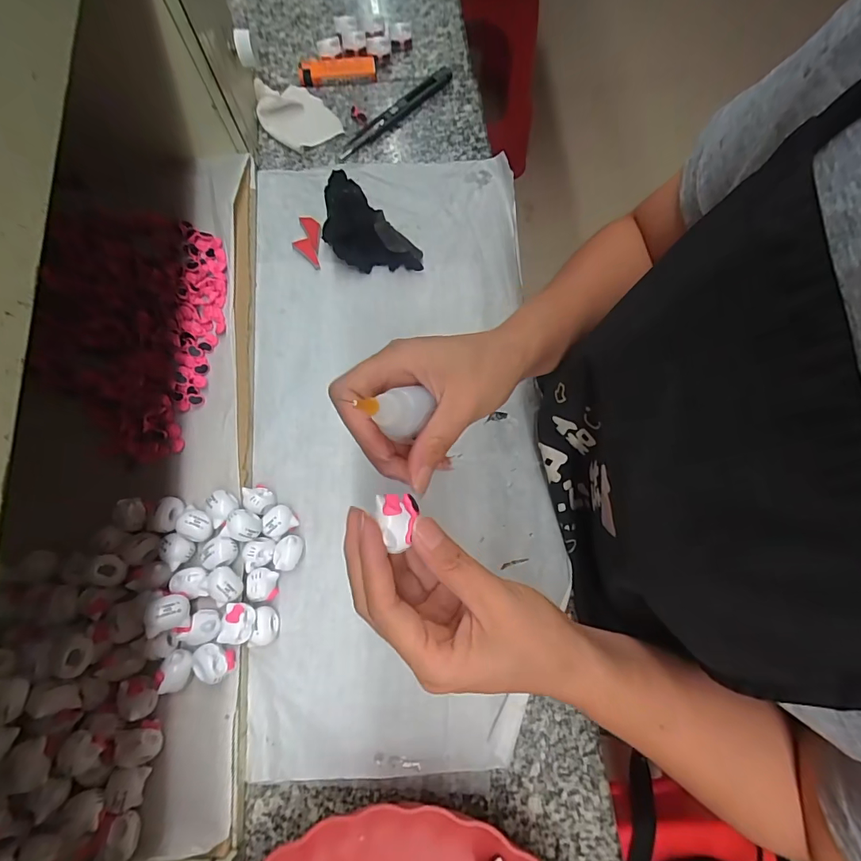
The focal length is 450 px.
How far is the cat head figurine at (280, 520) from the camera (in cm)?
33.7
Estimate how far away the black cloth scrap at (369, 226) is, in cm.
39.2
